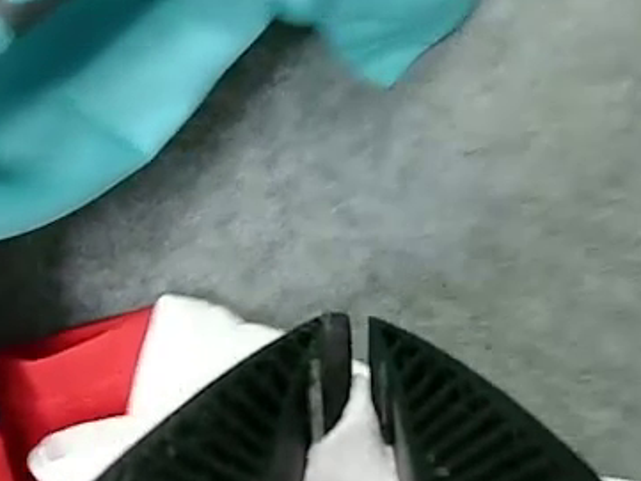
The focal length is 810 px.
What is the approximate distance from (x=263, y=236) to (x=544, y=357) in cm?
9.3

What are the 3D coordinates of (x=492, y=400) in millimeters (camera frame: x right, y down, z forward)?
(24, 22, 110)

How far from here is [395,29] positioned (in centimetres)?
21.0

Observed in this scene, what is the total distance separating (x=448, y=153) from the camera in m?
0.237

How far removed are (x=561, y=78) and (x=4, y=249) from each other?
0.547ft

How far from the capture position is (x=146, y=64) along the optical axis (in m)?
0.187

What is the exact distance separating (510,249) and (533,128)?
0.123 feet

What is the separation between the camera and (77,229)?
22.7 centimetres

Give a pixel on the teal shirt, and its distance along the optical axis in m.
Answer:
[103,2], 0.180 m

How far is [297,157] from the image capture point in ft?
0.762

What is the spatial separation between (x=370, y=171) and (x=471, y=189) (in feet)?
0.103

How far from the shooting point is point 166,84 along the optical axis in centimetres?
19.0

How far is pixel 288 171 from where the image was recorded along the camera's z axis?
0.232 m

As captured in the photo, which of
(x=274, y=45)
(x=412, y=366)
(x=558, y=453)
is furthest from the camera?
(x=274, y=45)

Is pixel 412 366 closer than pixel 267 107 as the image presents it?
Yes

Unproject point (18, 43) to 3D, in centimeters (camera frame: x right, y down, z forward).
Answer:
(-6.3, -4.2, 17.5)

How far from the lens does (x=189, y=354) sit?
0.223 metres

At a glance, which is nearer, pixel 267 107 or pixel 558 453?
pixel 558 453
